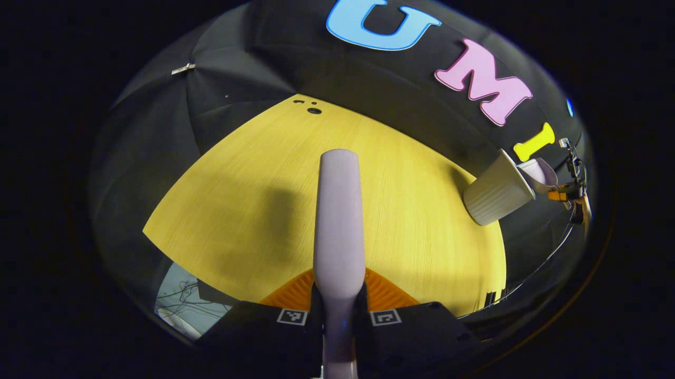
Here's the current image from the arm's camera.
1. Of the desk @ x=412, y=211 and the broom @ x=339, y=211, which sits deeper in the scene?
the desk
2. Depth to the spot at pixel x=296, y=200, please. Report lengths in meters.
0.303m
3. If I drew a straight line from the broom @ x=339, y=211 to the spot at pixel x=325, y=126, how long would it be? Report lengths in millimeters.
456mm
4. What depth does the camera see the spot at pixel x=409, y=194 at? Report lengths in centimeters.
41.3cm
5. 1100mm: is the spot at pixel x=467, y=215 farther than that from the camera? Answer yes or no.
no
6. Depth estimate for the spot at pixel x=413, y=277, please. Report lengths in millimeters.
268mm
